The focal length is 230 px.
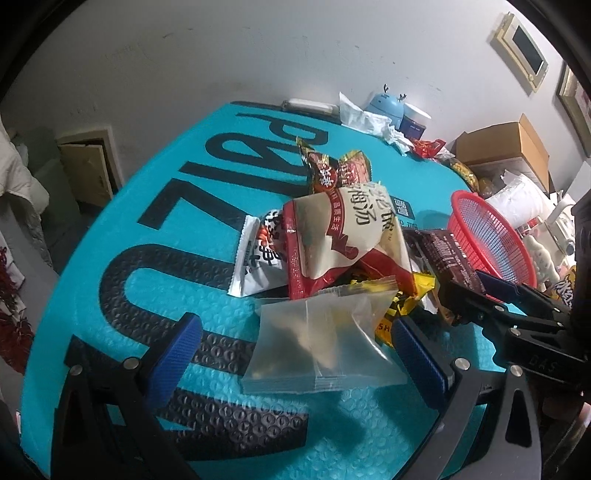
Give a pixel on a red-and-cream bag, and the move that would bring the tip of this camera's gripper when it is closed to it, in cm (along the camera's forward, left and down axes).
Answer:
(340,236), offset (-0.1, -2.6, -4.3)

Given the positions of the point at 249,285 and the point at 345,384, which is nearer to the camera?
the point at 345,384

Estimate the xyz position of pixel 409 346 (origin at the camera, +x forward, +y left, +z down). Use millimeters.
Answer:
(86, -52, 43)

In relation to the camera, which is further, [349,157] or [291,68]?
[291,68]

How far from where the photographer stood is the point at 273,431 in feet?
0.35

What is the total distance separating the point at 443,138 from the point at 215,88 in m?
0.62

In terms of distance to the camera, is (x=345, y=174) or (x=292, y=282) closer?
(x=292, y=282)

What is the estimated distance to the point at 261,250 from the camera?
15.2 cm

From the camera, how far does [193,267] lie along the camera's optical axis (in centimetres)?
16.4

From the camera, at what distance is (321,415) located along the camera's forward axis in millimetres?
117

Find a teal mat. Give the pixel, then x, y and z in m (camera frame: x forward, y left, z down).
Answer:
(154, 229), at (0.174, 0.124, -0.018)

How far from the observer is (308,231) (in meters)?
0.14

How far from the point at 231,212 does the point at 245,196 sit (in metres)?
0.03

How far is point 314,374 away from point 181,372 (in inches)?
2.44

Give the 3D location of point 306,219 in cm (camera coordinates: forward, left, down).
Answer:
(14.8, -0.8, -2.0)

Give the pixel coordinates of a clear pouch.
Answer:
[321, 343]

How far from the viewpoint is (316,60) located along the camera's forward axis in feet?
1.24

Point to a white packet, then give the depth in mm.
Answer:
(258,259), 150 mm

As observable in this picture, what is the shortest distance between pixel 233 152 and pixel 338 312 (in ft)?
0.83

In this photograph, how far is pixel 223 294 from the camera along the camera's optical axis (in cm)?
15.7

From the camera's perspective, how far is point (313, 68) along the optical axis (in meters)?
0.40
